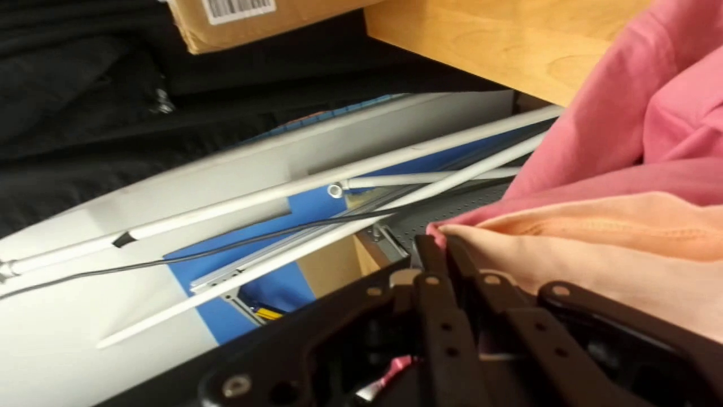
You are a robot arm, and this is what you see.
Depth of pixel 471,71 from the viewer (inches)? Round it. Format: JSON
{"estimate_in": 21}
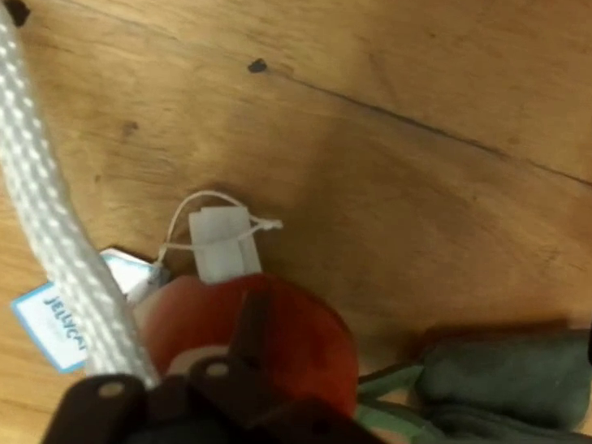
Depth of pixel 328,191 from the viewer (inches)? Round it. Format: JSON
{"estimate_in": 9}
